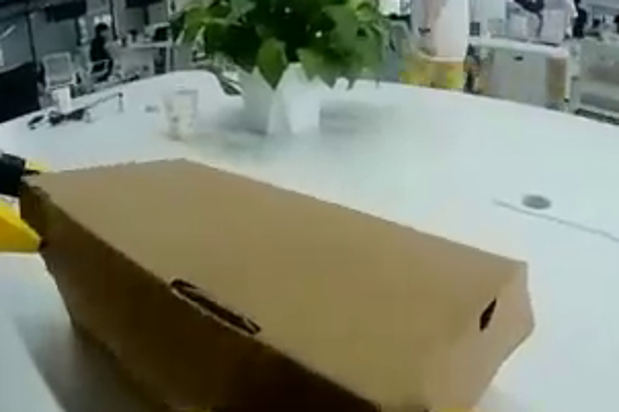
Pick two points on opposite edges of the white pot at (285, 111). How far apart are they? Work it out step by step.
Real size ≈ 14.4 cm
Opposite edges: (245, 105), (324, 95)
Size in the image = √((324 − 245)² + (105 − 95)²) = 80 px
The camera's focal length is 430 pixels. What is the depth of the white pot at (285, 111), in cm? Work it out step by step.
Depth = focal length × real size / size in the image = 430 × 14.4 / 80 = 77.4 cm
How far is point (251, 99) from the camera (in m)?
0.743
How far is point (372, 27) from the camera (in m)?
0.665
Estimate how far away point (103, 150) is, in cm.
76.3
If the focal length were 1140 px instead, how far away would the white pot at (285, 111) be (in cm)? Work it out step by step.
Depth = focal length × real size / size in the image = 1140 × 14.4 / 80 = 205.2 cm
